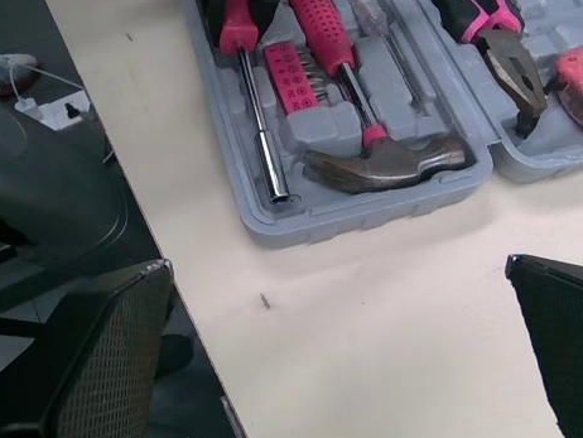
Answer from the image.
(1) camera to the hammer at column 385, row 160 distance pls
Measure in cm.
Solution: It's about 23.2 cm away.
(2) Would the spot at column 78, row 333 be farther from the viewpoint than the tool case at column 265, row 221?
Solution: no
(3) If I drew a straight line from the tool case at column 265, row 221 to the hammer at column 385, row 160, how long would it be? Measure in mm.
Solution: About 63 mm apart.
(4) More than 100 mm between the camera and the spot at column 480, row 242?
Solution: yes
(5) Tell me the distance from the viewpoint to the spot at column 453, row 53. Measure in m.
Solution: Around 0.265 m.
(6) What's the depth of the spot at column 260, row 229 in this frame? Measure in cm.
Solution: Close to 21.9 cm.
